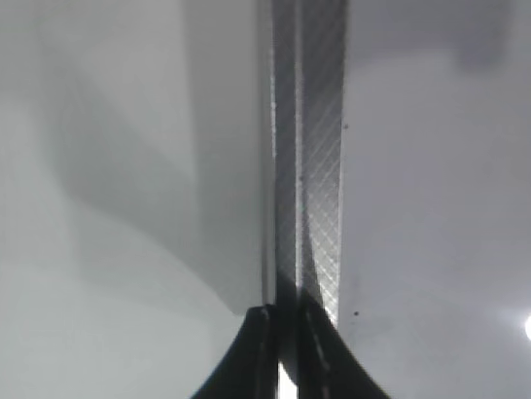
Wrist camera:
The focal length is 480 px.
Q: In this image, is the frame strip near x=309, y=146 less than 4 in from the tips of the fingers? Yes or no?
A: yes
